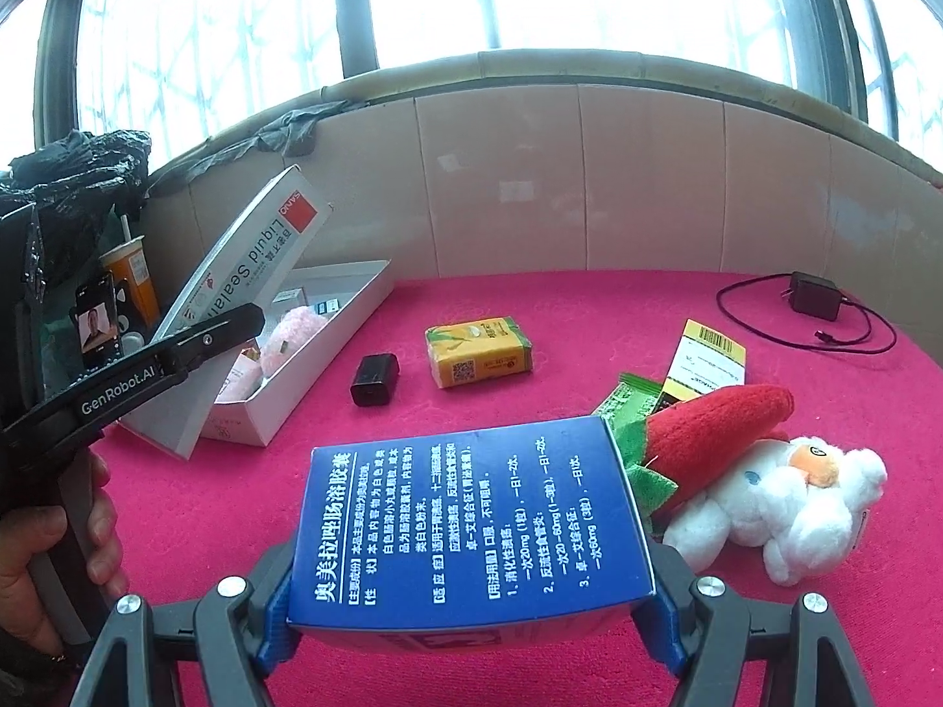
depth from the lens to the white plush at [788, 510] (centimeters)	12.1
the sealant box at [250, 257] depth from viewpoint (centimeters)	18.0
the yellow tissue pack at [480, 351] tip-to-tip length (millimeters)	76
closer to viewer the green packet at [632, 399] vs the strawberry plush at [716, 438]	strawberry plush
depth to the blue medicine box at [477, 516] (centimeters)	8.6
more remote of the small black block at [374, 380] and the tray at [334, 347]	tray
